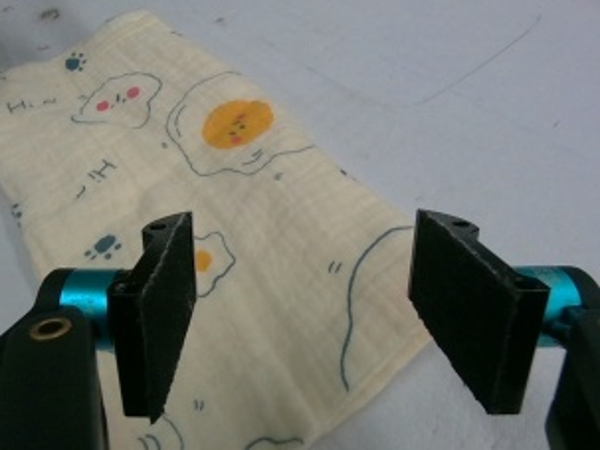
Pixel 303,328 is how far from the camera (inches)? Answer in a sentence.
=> The camera is separated from pixel 303,328 by 6.2 in.
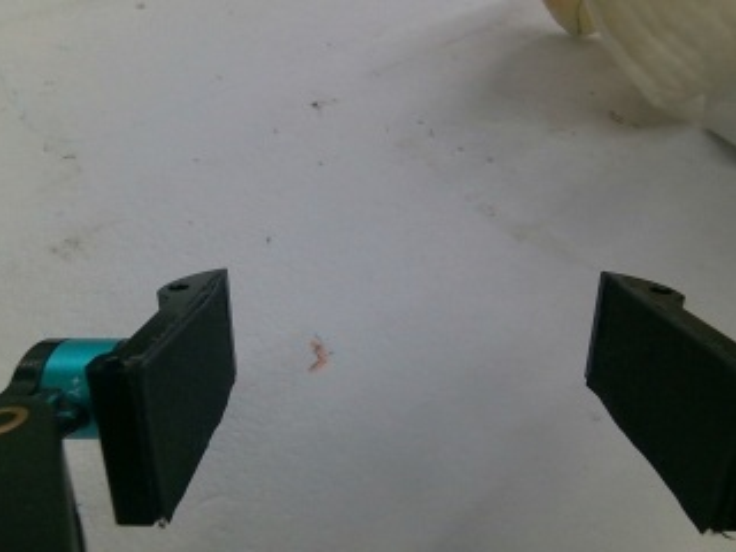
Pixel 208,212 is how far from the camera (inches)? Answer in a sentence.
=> The camera is separated from pixel 208,212 by 7.9 in.
